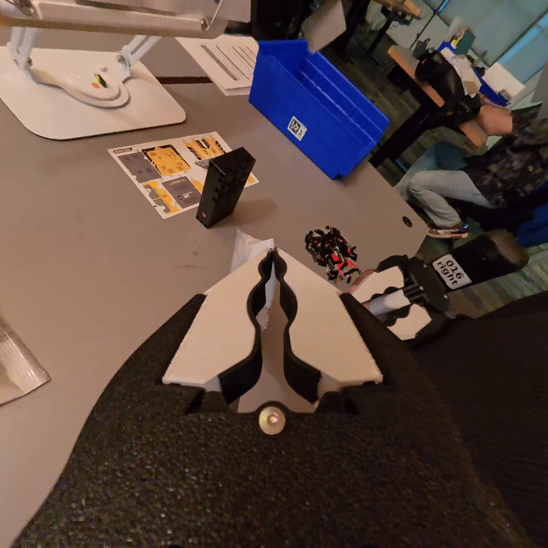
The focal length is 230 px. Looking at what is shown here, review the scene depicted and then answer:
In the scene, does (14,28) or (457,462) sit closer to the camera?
(457,462)

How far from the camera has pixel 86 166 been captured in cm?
29.7

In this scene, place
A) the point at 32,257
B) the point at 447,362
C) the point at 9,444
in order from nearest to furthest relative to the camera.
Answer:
the point at 9,444
the point at 32,257
the point at 447,362

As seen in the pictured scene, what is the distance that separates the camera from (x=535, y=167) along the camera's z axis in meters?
1.366

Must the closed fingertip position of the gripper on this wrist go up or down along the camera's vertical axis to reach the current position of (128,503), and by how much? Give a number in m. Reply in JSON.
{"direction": "down", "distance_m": 0.055}

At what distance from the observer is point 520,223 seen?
157.9cm

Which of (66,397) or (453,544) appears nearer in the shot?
(453,544)

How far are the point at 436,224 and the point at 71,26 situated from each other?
2194 mm

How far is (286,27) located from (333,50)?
1.949 metres

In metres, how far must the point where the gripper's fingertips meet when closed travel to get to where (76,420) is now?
0.225

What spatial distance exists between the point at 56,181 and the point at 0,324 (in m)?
0.172

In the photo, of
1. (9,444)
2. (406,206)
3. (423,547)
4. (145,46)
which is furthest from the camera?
(406,206)

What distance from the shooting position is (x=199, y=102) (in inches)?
17.65

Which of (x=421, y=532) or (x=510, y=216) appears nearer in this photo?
(x=421, y=532)

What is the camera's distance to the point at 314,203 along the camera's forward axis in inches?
18.52

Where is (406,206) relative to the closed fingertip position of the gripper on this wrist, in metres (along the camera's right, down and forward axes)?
(0.369, -0.173, 0.488)

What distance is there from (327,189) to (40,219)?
1.552ft

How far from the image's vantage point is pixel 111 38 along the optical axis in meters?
0.415

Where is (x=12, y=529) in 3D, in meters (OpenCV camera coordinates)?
(-0.184, 0.180, 0.162)

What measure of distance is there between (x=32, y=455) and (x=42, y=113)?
0.385 meters

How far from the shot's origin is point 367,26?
4.081 metres

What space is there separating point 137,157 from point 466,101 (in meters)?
1.677

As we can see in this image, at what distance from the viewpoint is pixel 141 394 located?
61 mm

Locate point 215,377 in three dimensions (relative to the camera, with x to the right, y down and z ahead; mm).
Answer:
(-17, 29, 65)

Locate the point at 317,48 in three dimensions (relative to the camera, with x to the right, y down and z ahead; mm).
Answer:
(474, -2474, 2521)

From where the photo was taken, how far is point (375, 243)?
502 mm

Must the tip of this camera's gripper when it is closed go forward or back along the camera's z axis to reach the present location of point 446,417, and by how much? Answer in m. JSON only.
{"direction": "back", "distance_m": 0.096}
